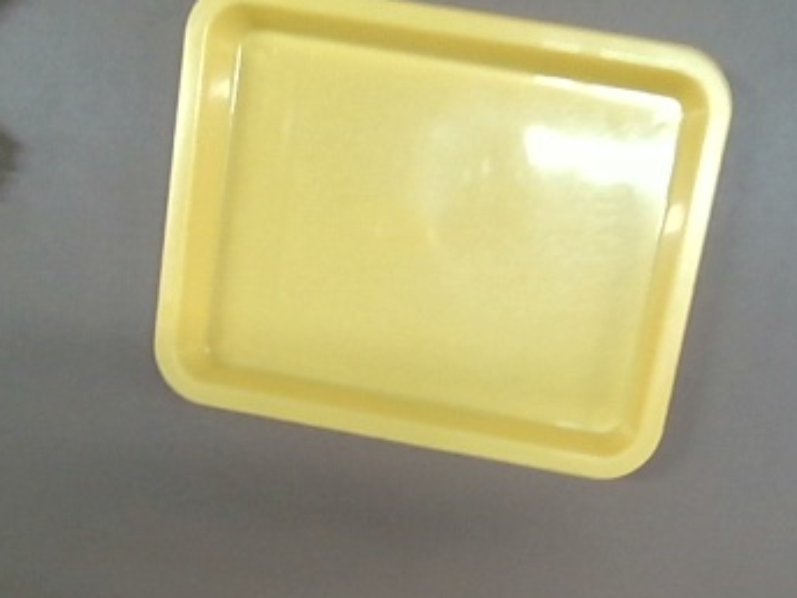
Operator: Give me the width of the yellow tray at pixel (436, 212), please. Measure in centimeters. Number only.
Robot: 33.0
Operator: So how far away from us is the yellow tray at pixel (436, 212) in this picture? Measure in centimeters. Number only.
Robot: 57.6
